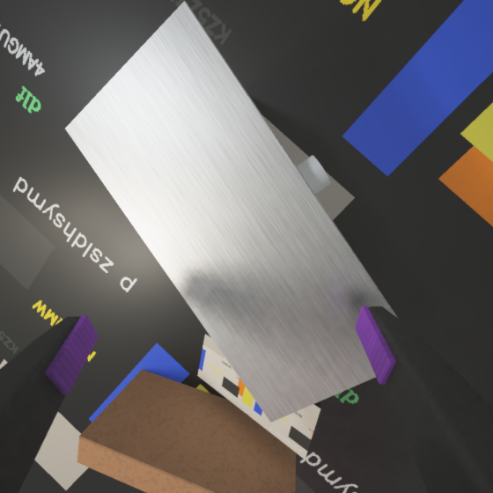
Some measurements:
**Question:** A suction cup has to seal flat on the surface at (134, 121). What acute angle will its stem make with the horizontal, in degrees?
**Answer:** 90°

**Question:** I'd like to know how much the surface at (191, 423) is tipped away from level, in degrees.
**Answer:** 90°

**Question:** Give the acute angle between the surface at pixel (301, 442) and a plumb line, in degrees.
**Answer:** 66°

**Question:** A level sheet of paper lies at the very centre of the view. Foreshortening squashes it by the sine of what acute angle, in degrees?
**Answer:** 74°

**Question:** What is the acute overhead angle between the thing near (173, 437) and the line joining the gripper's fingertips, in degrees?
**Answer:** 14°

